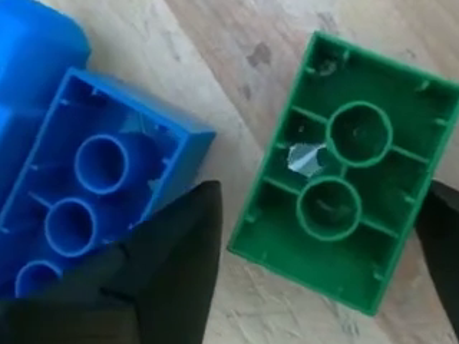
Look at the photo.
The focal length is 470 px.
which way do i move the gripper sideways to line up with the long blue plastic brick at (118, 152)?

Left

which way must the green brick at (373, 109) travel sideways to end up centred in the photo?

Left

